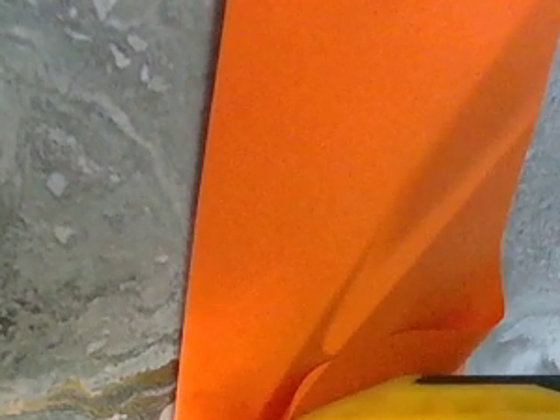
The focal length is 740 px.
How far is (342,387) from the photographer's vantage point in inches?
5.88

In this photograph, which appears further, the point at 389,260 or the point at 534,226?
the point at 534,226

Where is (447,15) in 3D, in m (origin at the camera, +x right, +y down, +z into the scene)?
(0.029, -0.034, 0.131)

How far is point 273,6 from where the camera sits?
10.3 centimetres

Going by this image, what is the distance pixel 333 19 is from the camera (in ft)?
0.37

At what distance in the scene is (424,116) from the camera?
0.14 m

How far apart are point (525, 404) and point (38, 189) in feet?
0.36

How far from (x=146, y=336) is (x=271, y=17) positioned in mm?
50

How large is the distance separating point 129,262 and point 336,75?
44mm

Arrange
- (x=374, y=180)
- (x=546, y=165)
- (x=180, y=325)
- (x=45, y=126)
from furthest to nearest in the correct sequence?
(x=546, y=165), (x=374, y=180), (x=180, y=325), (x=45, y=126)

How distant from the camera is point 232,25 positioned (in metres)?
0.10

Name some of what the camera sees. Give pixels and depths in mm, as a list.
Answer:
- paper [372,99]: 125 mm

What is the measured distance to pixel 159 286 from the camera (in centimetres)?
10.6

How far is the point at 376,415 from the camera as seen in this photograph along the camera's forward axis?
144mm

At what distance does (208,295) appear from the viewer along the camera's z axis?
11.4 centimetres

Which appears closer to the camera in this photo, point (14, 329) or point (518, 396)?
point (14, 329)

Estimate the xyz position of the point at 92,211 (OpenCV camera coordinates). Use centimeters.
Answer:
(-2.4, 0.0, 9.3)

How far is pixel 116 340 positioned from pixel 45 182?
0.03m
